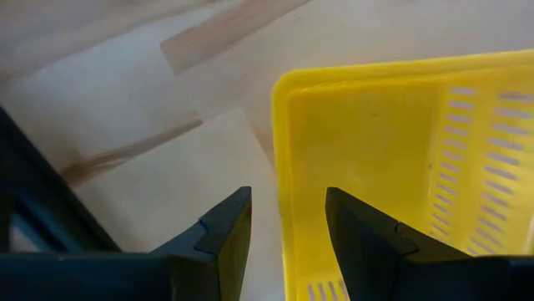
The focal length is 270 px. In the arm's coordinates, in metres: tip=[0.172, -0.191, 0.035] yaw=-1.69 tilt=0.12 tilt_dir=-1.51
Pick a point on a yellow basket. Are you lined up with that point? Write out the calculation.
Yellow basket: at (406, 133)
Going straight down, the gripper lands at: (274, 152)
Error right in the picture ≈ 0.076 m
Error up in the picture ≈ 0.013 m
Picture right, in the arm's axes = (cos(yaw), sin(yaw)) = (cos(-1.69), sin(-1.69)) = (-0.119, -0.993)
Picture up, in the arm's axes = (-sin(yaw), cos(yaw)) = (0.993, -0.119)
Move = error right × picture right + error up × picture up = 0.076 × (-0.119, -0.993) + 0.013 × (0.993, -0.119) = (0.004, -0.077) m
New position = tip + move = (0.172, -0.191) + (0.004, -0.077) = (0.176, -0.268) m
Distance to move = √(0.004² + (-0.077)²) = 0.077 m
Lined up (within 0.02 m)? 0.077 ≥ 0.02, so no
